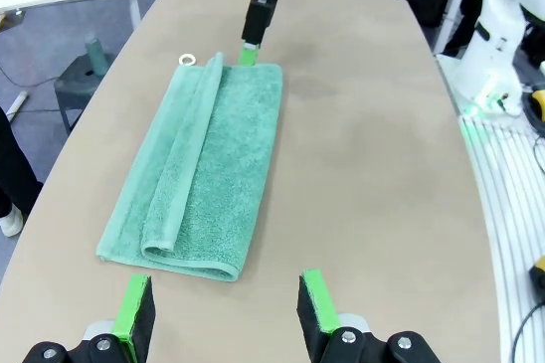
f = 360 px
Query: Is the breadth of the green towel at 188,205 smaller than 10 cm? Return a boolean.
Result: False
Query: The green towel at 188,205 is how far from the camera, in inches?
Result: Roughly 16.5 in
